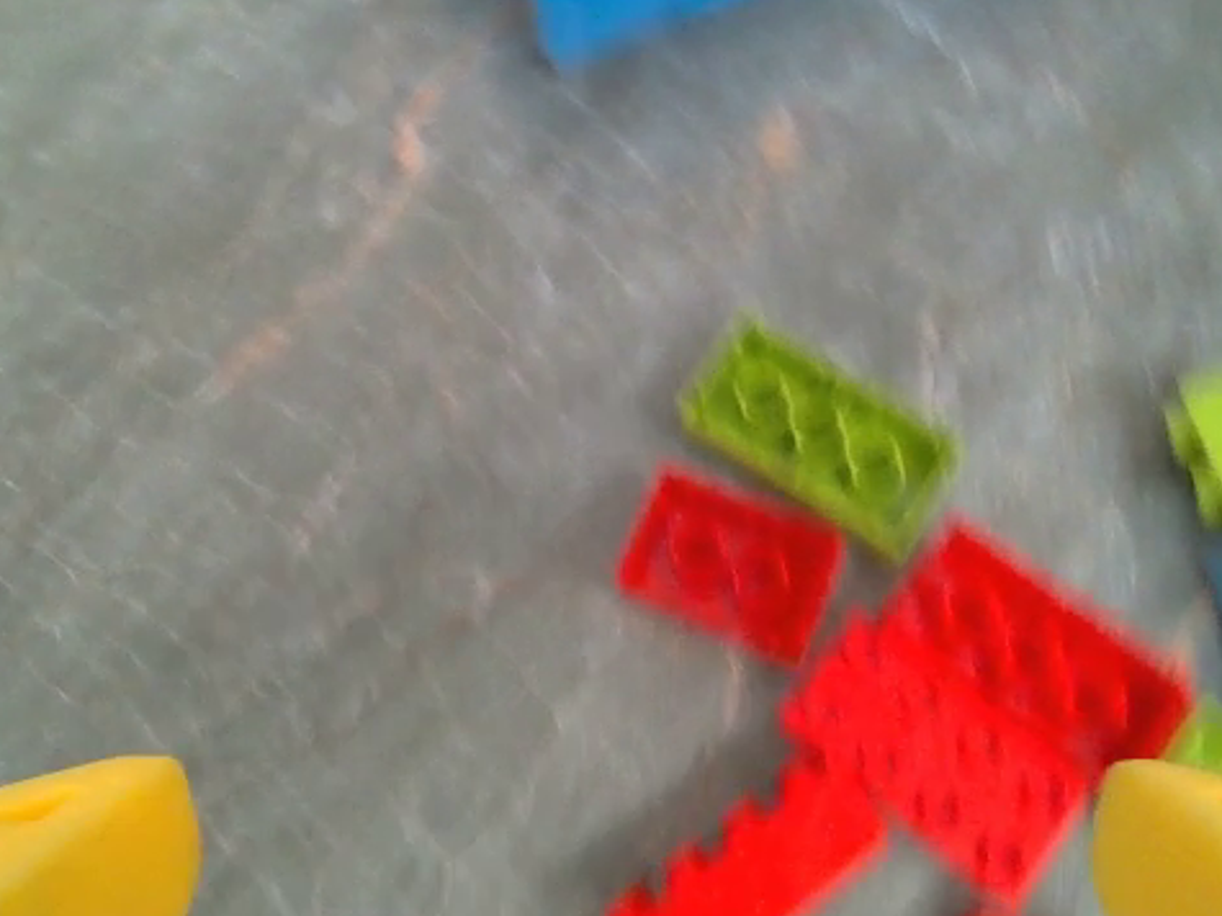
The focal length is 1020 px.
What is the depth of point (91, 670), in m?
0.27
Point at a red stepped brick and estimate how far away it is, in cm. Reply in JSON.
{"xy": [744, 886], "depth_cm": 21.0}
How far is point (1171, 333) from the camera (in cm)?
27.4
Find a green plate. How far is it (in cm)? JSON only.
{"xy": [814, 430], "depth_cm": 25.5}
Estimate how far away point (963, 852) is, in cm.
21.9
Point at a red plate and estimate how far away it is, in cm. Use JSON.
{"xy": [739, 564], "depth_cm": 24.3}
